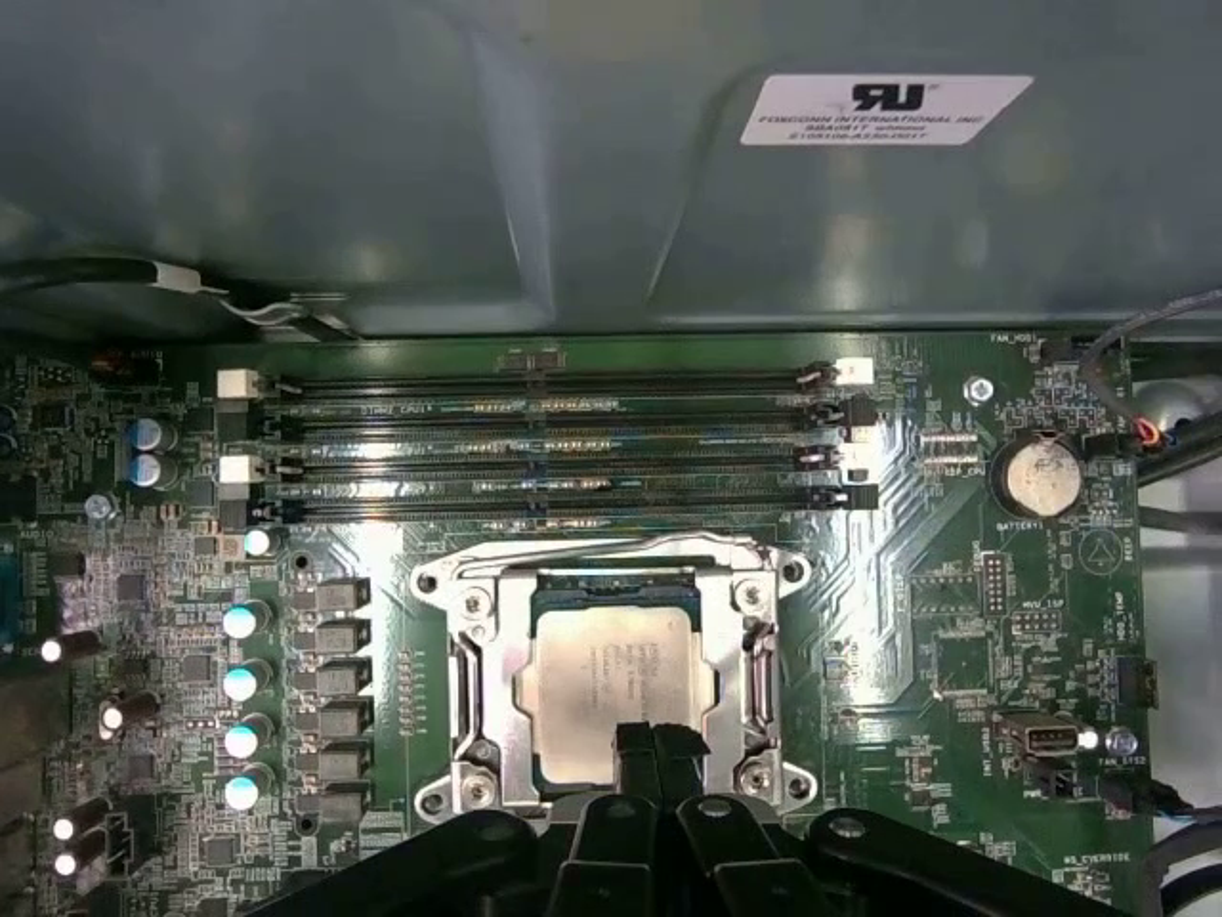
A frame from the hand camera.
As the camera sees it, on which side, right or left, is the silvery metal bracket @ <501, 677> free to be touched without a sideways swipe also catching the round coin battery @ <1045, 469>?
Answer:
left
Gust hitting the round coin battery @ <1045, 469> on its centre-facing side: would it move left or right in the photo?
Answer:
right
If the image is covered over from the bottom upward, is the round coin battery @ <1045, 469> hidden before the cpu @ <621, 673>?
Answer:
no
